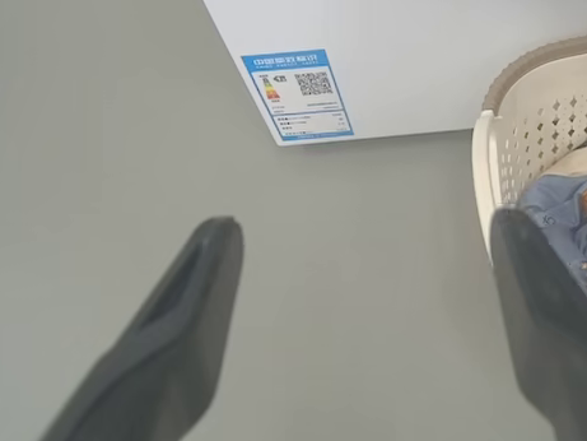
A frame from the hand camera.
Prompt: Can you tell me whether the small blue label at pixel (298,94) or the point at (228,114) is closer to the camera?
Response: the small blue label at pixel (298,94)

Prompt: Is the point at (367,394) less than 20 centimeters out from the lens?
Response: no

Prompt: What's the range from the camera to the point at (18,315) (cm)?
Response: about 58.7 centimeters

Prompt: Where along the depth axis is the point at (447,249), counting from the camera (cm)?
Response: about 49.7 centimeters

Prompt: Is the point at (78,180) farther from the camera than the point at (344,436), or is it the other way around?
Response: the point at (78,180)

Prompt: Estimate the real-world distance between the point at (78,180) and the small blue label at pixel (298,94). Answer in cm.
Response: about 25.8 centimeters

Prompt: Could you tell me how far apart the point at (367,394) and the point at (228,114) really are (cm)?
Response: about 30.2 centimeters

